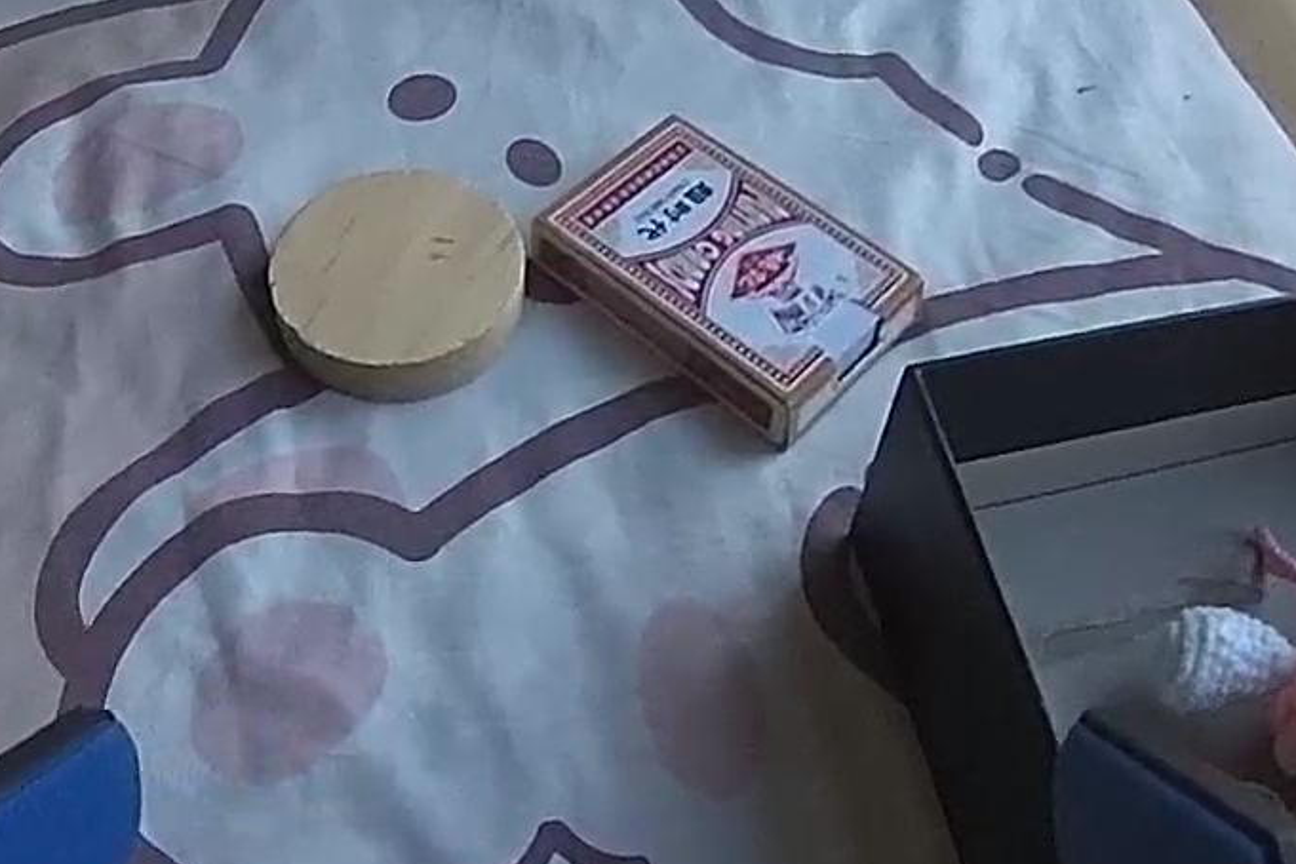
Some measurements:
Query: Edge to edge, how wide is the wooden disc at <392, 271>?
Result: About 0.065m across.
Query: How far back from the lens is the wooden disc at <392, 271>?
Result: About 0.360m.
